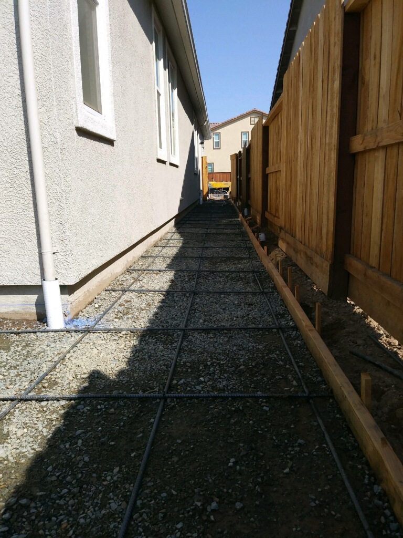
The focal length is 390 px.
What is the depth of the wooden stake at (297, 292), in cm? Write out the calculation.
Edges: (297, 285), (298, 302)
True size ≈ 15.5 cm
Apparent size = √((298 - 297)² + (302 - 285)²) = 17 px
Distance from the camera = focal length · true size / apparent size = 390 · 15.5 / 17 = 355.6 cm
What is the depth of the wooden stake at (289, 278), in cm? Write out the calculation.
Edges: (289, 266), (290, 290)
True size ≈ 23.4 cm
Apparent size = √((290 - 289)² + (290 - 266)²) = 24 px
Distance from the camera = focal length · true size / apparent size = 390 · 23.4 / 24 = 380.2 cm
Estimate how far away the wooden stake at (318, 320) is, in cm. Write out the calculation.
Edges: (318, 302), (318, 332)
True size ≈ 22.2 cm
Apparent size = 332 - 302 = 30 px
Distance from the camera = focal length · true size / apparent size = 390 · 22.2 / 30 = 288.6 cm
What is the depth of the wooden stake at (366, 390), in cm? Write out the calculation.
Edges: (367, 372), (367, 408)
True size ≈ 17.0 cm
Apparent size = 408 - 372 = 36 px
Distance from the camera = focal length · true size / apparent size = 390 · 17.0 / 36 = 184.2 cm
